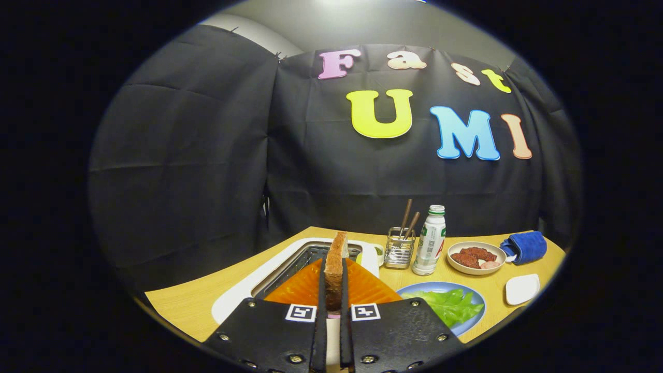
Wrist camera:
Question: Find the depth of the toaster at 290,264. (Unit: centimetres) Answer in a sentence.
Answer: The camera sees the toaster at 290,264 at a depth of 19.0 cm.

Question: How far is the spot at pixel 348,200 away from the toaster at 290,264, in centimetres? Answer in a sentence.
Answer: The straight-line distance between the spot at pixel 348,200 and the toaster at 290,264 is 55.8 cm.

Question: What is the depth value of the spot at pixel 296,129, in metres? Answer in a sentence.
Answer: The distance from the camera to the spot at pixel 296,129 is 0.778 m.

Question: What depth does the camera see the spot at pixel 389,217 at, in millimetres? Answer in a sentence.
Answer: The spot at pixel 389,217 lies at roughly 685 mm from the camera.

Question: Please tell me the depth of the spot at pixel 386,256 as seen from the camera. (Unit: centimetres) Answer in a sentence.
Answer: Measured from the camera, the spot at pixel 386,256 is 41.4 cm away.

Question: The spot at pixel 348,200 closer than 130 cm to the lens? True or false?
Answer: true

